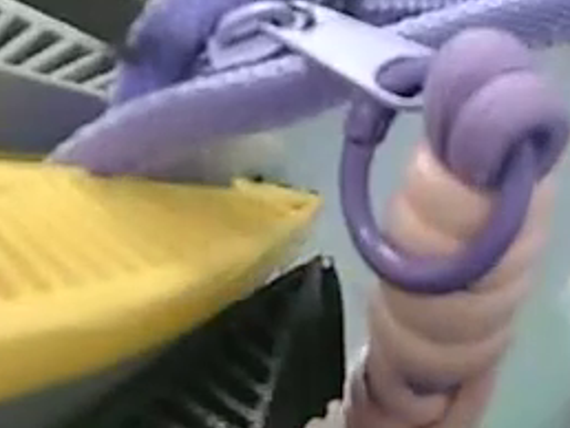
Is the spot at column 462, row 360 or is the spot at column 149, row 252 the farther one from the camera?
spot at column 462, row 360
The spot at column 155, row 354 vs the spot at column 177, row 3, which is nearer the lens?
spot at column 155, row 354
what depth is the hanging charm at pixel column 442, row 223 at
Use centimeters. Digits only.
12.2
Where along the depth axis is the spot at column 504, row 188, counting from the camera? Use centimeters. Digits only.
11.8
